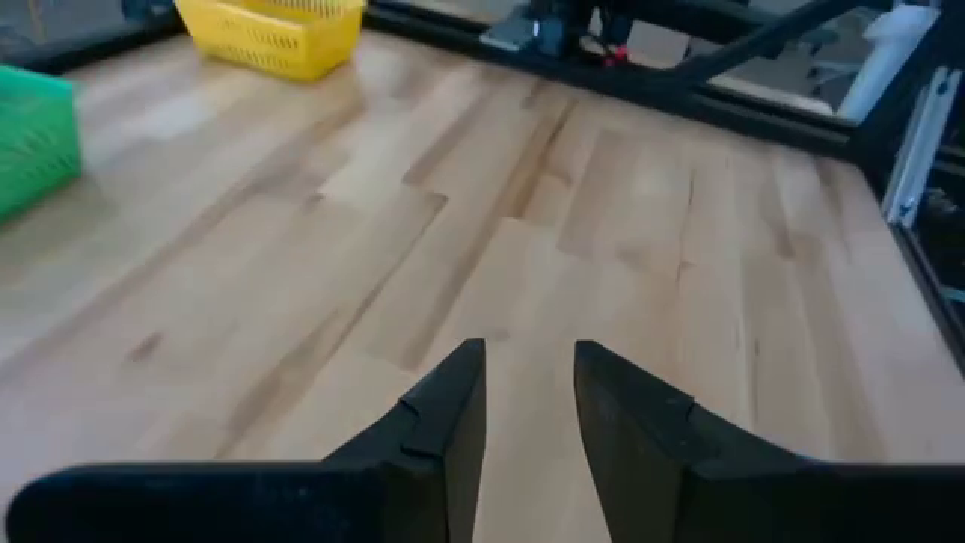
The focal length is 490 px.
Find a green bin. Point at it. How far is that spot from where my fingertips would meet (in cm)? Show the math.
Where the fingertips would meet: at (532, 361), depth: about 11.0 cm
Green bin: at (38, 118), depth: about 28.4 cm
Forward = object depth - fingertip depth = 28.4 - 11.0 = 17.4 cm
Right of the fingertips: about -27.4 cm
Down from the fingertips: about -11.2 cm
Straight-line distance = sqrt(forward^2 + right^2 + down^2) = sqrt(17.4^2 + (-27.4)^2 + (-11.2)^2) = 34.3 cm
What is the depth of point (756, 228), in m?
0.40
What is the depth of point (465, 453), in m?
0.07
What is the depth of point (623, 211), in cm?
39.1
